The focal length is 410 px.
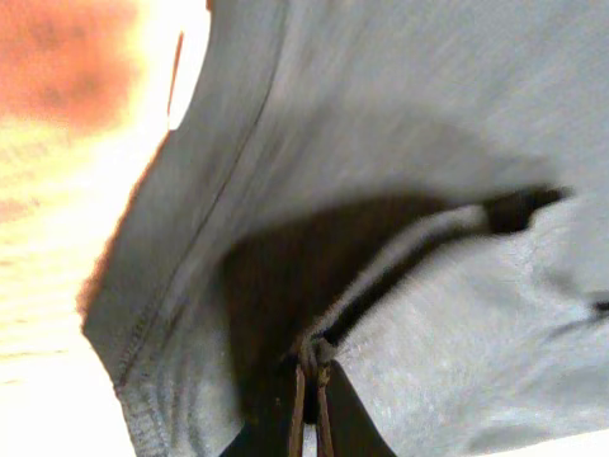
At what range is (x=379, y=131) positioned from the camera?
0.125m

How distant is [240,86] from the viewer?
0.105 m

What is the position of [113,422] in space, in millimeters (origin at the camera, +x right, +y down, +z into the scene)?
(-66, 67, 144)

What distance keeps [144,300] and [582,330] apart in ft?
0.657

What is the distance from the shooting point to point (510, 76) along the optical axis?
0.129 m

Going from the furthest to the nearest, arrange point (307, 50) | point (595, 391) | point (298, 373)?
point (595, 391) → point (307, 50) → point (298, 373)

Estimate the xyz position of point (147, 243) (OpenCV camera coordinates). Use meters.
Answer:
(-0.044, 0.004, 0.118)

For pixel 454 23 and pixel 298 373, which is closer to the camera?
pixel 298 373

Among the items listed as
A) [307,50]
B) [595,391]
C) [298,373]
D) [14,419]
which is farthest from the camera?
[595,391]

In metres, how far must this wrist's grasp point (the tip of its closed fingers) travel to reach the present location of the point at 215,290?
0.049

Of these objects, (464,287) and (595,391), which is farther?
(595,391)

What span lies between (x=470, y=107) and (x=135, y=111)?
0.325 ft

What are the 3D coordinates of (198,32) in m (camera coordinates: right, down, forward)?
(-0.025, -0.046, 0.098)

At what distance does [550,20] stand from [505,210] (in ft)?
0.207

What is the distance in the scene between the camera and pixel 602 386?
0.226 meters

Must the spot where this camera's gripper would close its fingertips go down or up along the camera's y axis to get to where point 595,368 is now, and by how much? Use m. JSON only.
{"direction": "down", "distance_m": 0.042}

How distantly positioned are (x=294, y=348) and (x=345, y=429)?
9.1 cm

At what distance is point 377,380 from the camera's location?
171 millimetres

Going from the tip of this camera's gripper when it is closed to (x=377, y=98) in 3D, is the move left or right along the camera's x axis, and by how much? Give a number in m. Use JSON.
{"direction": "right", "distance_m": 0.020}

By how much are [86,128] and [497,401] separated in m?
0.219

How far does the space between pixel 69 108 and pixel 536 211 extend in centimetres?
15.7

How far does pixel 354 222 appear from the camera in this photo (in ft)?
0.450

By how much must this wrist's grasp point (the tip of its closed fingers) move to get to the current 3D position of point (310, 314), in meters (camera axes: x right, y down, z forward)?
(0.001, -0.004, 0.051)

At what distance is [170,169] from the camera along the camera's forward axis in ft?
0.360

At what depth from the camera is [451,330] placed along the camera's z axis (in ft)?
0.550

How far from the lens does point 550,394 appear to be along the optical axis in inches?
8.51

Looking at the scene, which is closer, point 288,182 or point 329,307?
point 288,182
